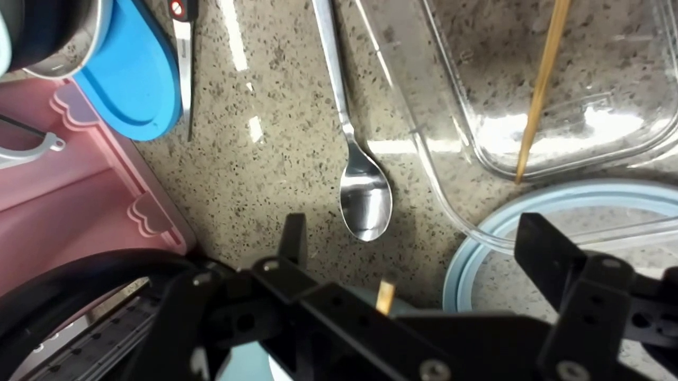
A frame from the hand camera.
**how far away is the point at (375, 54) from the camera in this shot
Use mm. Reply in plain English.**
237 millimetres from the camera.

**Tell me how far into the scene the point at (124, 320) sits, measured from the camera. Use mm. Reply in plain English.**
Estimated at 299 millimetres.

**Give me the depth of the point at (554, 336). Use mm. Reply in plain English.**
Roughly 78 millimetres from the viewpoint.

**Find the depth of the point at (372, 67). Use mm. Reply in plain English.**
Approximately 241 millimetres.

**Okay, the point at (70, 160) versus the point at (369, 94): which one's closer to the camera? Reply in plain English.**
I'd say the point at (369, 94).

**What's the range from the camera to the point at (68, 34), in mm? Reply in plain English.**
Looks like 285 millimetres.

